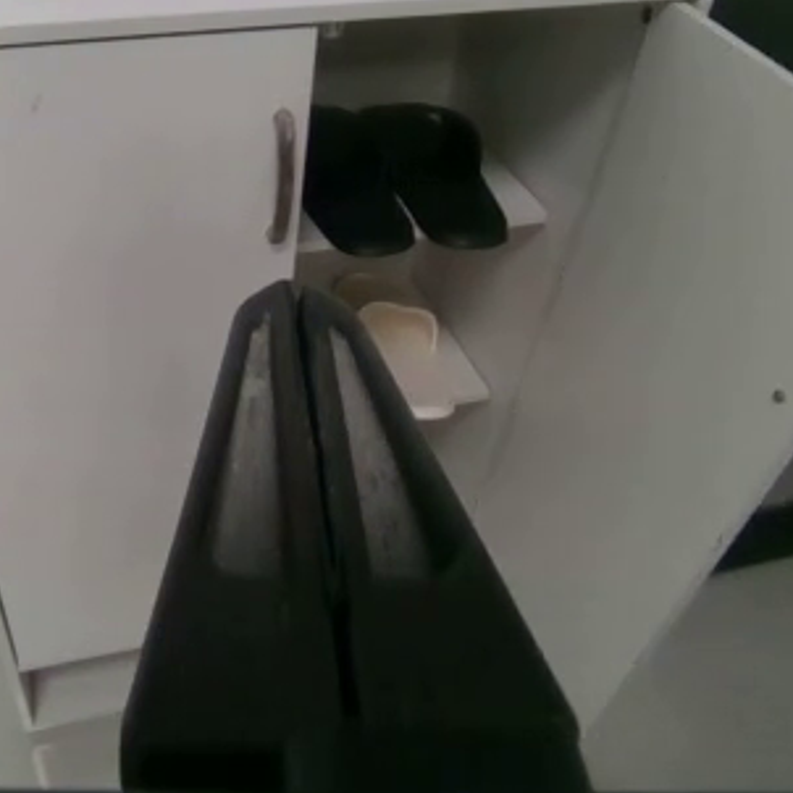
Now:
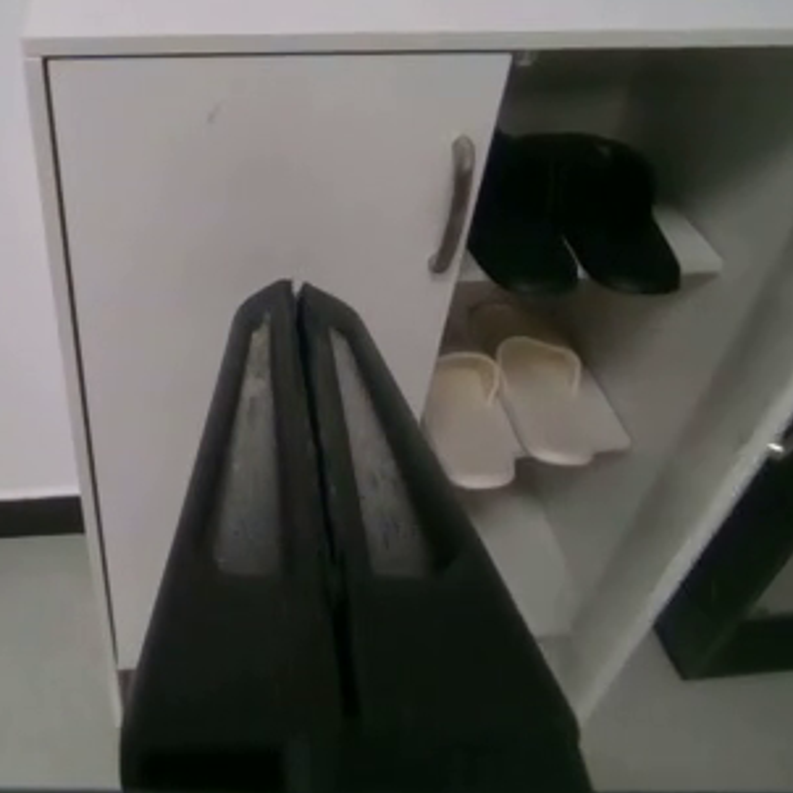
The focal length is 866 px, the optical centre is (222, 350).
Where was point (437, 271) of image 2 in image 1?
[275, 242]
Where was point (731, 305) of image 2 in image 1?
[557, 253]
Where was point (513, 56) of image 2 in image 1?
[319, 29]
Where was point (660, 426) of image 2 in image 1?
[510, 373]
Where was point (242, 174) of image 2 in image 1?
[73, 161]
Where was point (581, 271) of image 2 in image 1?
[418, 232]
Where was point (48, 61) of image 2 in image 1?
out of view
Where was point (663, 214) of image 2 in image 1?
[490, 172]
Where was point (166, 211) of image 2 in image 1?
[1, 203]
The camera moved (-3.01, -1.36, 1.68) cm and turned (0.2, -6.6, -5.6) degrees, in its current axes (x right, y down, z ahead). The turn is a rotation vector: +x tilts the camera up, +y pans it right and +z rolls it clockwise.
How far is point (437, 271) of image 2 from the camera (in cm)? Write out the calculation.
Match in image 1: (275, 242)
Lens distortion: small
Without the rotation = (275, 242) rotated by (-0.2, 6.6, 5.6) degrees = (386, 254)
Disparity in x = 386 - 437 = -51 px
Pixels from centre = 386 - 222 = 164 px
Depth = (focal length * move right - pixels from centre * move ahead) / disparity = (866 * (-3.01) - 164 * 1.68) / (-51) = (-2606.66 - 275.52) / (-51) = -2882.18 / (-51) = 56.5 cm
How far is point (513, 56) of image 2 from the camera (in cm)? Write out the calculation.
Match in image 1: (319, 29)
Lens distortion: small
Without the rotation = (319, 29) rotated by (-0.2, 6.6, 5.6) degrees = (453, 42)
Disparity in x = 453 - 513 = -60 px
Pixels from centre = 453 - 222 = 231 px
Depth = (focal length * move right - pixels from centre * move ahead) / disparity = (866 * (-3.01) - 231 * 1.68) / (-60) = (-2606.66 - 388.08) / (-60) = -2994.74 / (-60) = 49.9 cm
